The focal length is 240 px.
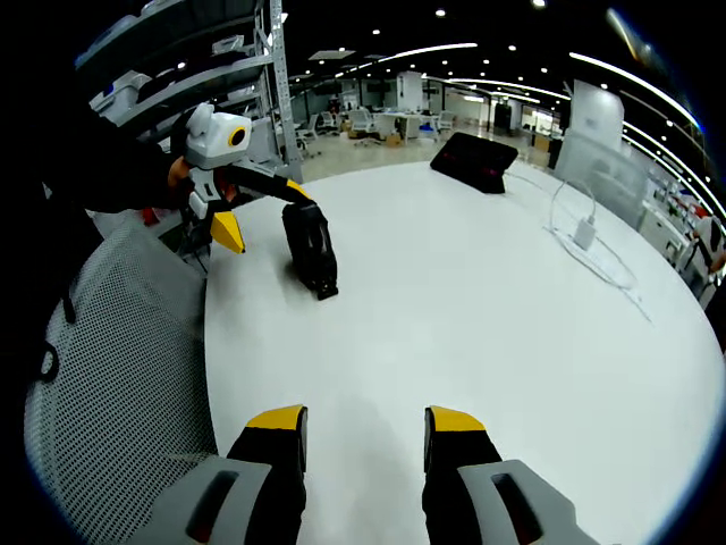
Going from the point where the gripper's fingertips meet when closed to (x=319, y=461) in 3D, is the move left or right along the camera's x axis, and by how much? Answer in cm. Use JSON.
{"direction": "left", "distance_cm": 3.8}

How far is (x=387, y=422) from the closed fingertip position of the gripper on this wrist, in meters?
0.056

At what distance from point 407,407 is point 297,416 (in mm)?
111

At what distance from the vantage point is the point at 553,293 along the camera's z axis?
9.58 inches

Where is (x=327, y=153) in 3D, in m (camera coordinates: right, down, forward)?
(-0.595, -2.117, 3.320)

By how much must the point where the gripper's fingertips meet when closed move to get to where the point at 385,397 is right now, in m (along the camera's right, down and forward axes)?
(0.012, 0.026, 0.053)

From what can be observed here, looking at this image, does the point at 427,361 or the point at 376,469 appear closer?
the point at 376,469

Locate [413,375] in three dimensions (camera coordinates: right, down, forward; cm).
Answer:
(4.1, 7.3, 19.1)

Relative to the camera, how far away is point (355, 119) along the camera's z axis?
11.602 feet

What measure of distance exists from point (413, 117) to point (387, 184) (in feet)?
12.405

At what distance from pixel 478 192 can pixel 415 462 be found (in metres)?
0.516

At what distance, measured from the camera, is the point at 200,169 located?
20.0 cm

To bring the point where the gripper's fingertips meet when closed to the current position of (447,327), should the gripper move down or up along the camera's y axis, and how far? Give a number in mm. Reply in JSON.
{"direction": "up", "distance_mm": 24}

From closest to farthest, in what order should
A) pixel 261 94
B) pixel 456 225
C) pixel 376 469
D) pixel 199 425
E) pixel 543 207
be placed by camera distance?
pixel 376 469
pixel 199 425
pixel 456 225
pixel 543 207
pixel 261 94

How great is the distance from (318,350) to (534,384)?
0.677 ft

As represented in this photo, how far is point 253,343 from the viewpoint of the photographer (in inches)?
8.76

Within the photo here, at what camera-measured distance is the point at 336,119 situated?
13.416ft

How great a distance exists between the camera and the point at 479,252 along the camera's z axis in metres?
0.305

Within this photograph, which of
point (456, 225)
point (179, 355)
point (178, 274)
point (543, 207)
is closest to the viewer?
point (179, 355)

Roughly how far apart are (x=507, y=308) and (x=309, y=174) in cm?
297.3

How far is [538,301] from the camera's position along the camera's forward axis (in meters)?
0.236

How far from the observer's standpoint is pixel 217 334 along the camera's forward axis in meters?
0.231

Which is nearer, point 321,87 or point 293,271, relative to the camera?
point 293,271

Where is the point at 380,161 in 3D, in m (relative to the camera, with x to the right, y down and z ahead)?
(0.200, -1.649, 2.812)

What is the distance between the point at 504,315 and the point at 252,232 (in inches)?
16.12

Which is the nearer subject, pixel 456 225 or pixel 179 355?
pixel 179 355

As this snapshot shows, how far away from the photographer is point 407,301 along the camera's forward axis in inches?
9.85
